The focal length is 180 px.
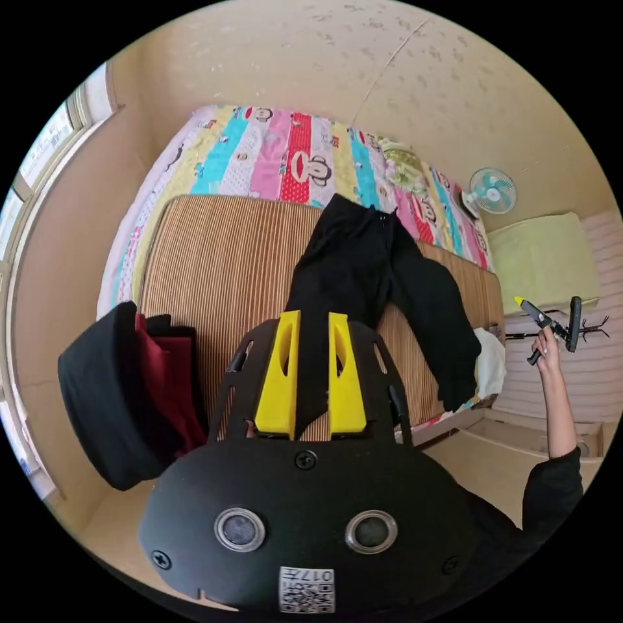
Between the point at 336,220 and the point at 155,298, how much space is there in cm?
62.0

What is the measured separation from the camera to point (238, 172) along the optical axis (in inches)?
20.16

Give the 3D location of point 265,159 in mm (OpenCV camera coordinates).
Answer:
(-201, -634, 549)

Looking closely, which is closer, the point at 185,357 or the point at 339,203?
the point at 185,357

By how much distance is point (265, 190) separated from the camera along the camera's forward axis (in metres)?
0.535

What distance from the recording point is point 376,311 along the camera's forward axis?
0.591m

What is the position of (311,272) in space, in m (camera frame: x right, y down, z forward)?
(-0.012, -0.138, 0.532)

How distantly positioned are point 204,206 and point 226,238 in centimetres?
15.7

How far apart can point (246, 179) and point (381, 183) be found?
0.630 m

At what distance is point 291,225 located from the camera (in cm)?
54.6

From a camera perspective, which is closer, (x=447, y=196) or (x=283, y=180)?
(x=283, y=180)

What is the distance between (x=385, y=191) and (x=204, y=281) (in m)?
0.867

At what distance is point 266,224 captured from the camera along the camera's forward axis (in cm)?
52.1

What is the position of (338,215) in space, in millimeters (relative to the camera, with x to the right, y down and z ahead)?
(81, -363, 578)

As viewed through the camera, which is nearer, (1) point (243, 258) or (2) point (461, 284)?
(1) point (243, 258)

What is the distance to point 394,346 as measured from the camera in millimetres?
616

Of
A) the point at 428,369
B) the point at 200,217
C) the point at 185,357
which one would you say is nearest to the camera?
the point at 185,357

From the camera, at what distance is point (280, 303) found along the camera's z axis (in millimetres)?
509

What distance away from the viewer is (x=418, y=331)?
0.637 metres

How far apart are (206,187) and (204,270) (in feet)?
1.093

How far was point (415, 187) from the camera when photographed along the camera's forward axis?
769 mm

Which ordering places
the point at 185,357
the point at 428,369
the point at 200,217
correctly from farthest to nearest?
the point at 428,369
the point at 200,217
the point at 185,357

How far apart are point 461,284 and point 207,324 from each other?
1.131 meters
